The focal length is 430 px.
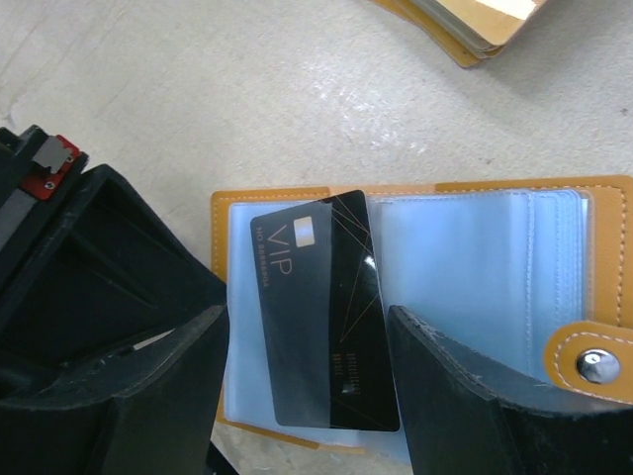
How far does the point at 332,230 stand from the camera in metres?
0.152

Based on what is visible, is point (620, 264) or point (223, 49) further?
point (223, 49)

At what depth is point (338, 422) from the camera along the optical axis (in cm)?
15.3

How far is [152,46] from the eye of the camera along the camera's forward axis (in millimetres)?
214

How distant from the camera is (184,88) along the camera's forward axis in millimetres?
206

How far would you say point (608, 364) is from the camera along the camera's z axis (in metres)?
0.113

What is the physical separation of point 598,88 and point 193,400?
153 millimetres

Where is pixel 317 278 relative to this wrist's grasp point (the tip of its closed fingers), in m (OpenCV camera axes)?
(0.004, -0.013, 0.007)

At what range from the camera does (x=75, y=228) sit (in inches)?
5.10

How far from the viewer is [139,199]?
0.141 meters

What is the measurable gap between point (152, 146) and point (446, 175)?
0.469 feet

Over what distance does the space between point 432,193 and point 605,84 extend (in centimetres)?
6.3

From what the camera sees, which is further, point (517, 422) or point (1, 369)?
point (1, 369)

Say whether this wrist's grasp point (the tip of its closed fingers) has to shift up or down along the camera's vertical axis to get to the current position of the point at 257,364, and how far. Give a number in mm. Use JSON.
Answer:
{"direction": "down", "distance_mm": 22}

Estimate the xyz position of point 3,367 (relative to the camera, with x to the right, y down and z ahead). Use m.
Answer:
(-0.079, 0.033, 0.106)

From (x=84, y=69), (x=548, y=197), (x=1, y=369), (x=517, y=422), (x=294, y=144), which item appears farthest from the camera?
(x=84, y=69)

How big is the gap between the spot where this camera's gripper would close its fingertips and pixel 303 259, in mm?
22

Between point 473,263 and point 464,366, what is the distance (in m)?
0.054

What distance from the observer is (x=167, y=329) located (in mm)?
152

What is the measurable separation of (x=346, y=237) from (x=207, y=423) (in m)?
0.073

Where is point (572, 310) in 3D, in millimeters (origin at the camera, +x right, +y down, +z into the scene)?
(77, 22, 128)

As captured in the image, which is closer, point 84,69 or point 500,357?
point 500,357

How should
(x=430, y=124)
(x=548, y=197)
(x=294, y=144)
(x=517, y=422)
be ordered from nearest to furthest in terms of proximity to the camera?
(x=517, y=422) < (x=548, y=197) < (x=430, y=124) < (x=294, y=144)

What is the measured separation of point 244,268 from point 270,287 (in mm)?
16

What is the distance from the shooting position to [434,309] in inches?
5.54

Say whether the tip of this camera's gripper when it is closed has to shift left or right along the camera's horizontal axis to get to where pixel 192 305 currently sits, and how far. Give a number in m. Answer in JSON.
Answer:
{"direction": "left", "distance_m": 0.044}

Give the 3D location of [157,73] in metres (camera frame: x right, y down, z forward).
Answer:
(-0.079, -0.081, 0.213)
